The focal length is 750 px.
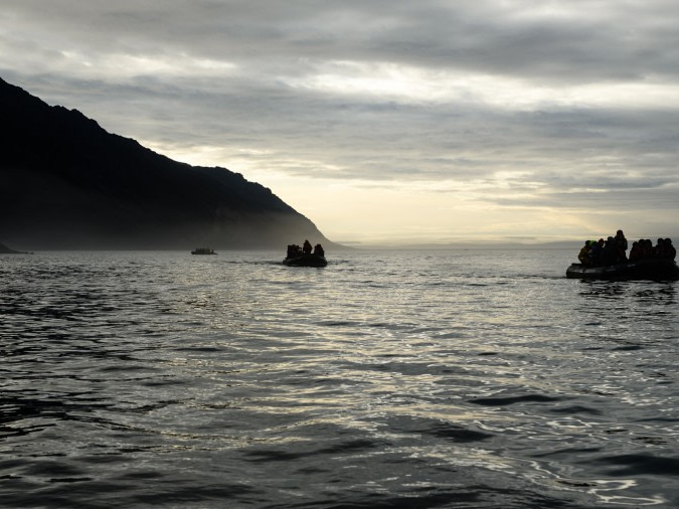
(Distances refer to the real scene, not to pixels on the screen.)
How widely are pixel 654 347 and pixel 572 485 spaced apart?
1249cm

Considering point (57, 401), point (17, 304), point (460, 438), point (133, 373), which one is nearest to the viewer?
point (460, 438)

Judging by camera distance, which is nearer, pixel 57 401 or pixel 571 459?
pixel 571 459

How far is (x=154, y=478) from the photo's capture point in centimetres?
755

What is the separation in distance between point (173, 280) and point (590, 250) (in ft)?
106

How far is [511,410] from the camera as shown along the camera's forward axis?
1112 cm

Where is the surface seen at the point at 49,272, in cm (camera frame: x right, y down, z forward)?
(-2958, 181, 7593)

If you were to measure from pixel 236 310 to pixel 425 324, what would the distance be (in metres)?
8.90

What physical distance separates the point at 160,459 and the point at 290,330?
569 inches

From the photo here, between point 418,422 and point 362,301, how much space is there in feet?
84.0

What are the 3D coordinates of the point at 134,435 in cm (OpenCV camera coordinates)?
(-259, 228, 940)

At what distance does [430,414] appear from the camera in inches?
423

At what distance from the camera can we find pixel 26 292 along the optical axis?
42.2m

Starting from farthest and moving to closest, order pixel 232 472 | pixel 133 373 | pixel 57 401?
pixel 133 373, pixel 57 401, pixel 232 472

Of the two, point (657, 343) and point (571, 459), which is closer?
point (571, 459)

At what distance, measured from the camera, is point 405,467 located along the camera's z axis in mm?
8045

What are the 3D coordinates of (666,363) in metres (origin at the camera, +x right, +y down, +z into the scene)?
(6.97, 2.33, 15.97)

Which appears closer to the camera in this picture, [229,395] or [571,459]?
[571,459]

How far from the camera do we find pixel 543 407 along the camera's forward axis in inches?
447

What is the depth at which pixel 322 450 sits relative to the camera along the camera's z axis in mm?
8733

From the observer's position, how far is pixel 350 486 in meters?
7.36

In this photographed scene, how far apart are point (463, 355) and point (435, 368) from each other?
224cm

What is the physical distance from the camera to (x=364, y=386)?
13.0 meters
